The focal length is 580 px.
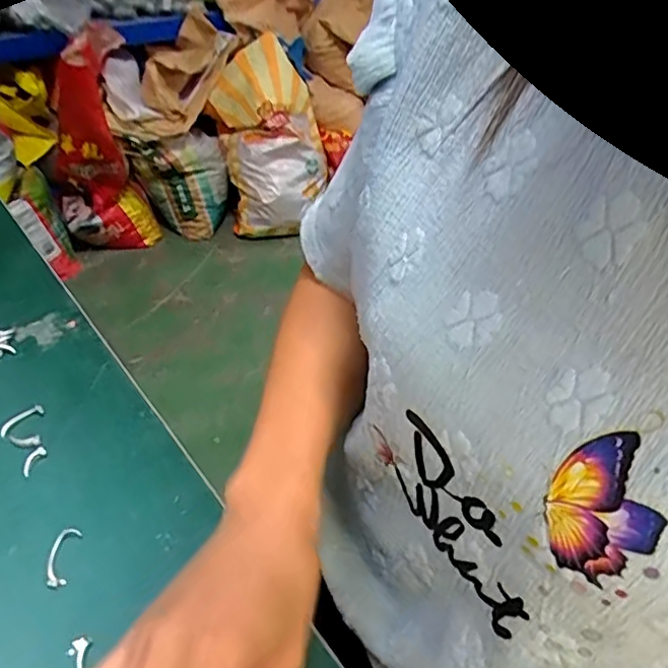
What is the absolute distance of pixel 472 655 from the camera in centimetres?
27.6

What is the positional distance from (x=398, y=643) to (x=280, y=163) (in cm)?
165.8

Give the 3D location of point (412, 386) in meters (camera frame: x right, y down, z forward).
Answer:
(0.033, 0.022, 0.243)

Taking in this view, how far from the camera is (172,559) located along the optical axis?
0.322 m

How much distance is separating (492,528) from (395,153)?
169mm

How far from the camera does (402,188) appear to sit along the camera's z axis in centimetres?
26.1

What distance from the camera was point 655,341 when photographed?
187 millimetres

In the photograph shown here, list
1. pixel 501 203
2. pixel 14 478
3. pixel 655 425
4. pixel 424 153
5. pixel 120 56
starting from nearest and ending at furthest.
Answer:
1. pixel 655 425
2. pixel 501 203
3. pixel 424 153
4. pixel 14 478
5. pixel 120 56

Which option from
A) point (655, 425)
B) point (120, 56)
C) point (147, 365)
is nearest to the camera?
point (655, 425)

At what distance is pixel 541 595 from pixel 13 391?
0.361m

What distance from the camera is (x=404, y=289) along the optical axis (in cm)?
25.1

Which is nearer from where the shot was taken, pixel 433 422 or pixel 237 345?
pixel 433 422

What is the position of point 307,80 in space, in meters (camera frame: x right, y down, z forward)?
(-0.084, -0.794, 1.806)

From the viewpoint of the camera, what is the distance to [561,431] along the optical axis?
20.3 cm

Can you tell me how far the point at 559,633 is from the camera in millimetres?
228

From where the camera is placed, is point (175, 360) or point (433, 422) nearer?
point (433, 422)

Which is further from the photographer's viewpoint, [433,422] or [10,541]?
[10,541]

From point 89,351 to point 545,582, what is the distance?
35.6 cm

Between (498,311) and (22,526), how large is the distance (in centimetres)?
29.3

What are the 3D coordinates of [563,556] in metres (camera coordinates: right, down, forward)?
(0.082, 0.080, 0.206)

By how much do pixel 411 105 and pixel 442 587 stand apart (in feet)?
0.775

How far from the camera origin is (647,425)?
0.607 ft

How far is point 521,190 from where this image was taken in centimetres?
21.5
